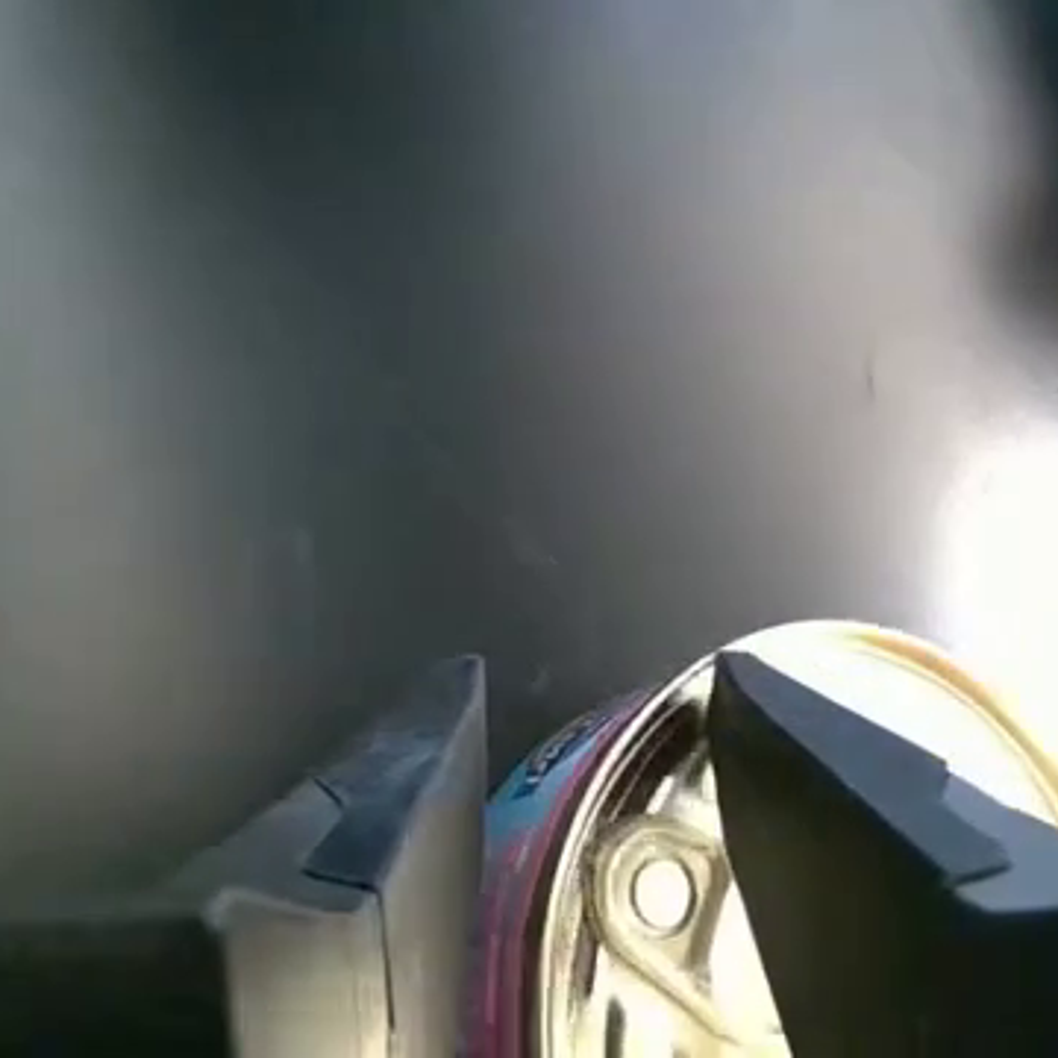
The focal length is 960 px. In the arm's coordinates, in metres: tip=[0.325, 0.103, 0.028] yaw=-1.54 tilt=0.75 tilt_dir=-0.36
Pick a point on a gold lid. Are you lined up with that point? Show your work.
Gold lid: pixel (648, 877)
Where the gripper would land if it went straight down: (610, 693)
Error right in the picture ≈ 0.003 m
Error up in the picture ≈ -0.020 m
Picture right, in the arm's axes = (cos(yaw), sin(yaw)) = (cos(-1.54), sin(-1.54)) = (0.031, -1.000)
Picture up, in the arm's axes = (-sin(yaw), cos(yaw)) = (1.000, 0.031)
Move = error right × picture right + error up × picture up = 0.003 × (0.031, -1.000) + (-0.020) × (1.000, 0.031) = (-0.020, -0.004) m
New position = tip + move = (0.325, 0.103) + (-0.020, -0.004) = (0.305, 0.099) m
Length of the move = √((-0.020)² + (-0.004)²) = 0.02040 m
Lined up (within 0.02 m)? 0.02040 ≥ 0.02, so no
